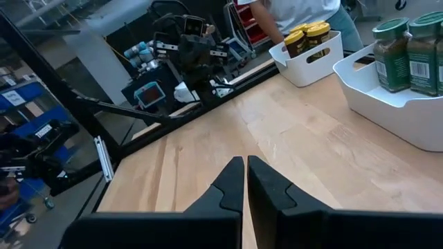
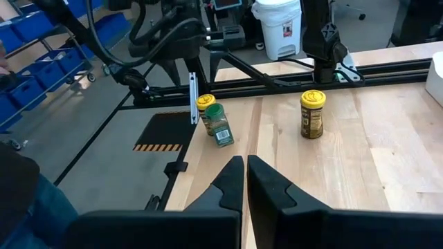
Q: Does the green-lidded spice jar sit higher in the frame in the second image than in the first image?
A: no
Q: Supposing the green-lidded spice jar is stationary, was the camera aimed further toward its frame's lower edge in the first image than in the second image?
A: yes
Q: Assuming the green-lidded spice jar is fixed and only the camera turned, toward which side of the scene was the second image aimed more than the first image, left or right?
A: right
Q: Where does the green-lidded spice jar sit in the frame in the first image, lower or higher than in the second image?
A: higher
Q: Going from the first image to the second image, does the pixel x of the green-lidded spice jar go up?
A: no
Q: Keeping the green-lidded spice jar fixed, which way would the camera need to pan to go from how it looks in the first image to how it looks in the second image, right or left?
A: right
